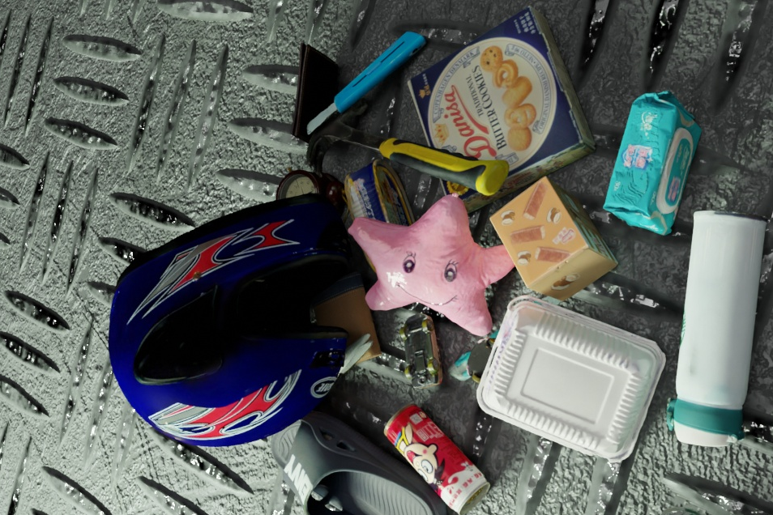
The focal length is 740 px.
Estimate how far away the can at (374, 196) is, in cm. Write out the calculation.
Edge pixels: (344, 192), (406, 193)
True span across the view ≈ 7.8 cm
Apparent span = √((406 − 344)² + (193 − 192)²) = 62 px
Depth = focal length × true span / apparent span = 740 × 7.8 / 62 = 93.1 cm
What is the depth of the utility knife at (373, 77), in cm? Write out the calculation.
Edge pixels: (307, 134), (419, 34)
True span across the view ≈ 19.5 cm
Apparent span = √((419 − 307)² + (134 − 34)²) = 150 px
Depth = focal length × true span / apparent span = 740 × 19.5 / 150 = 96.2 cm
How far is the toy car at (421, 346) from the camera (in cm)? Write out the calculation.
Edge pixels: (413, 314), (426, 387)
True span across the view ≈ 9.1 cm
Apparent span = √((426 − 413)² + (387 − 314)²) = 74 px
Depth = focal length × true span / apparent span = 740 × 9.1 / 74 = 91.0 cm
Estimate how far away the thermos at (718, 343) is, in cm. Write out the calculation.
Edge pixels: (729, 213), (704, 445)
True span across the view ≈ 22.6 cm
Apparent span = √((729 − 704)² + (445 − 213)²) = 233 px
Depth = focal length × true span / apparent span = 740 × 22.6 / 233 = 71.8 cm
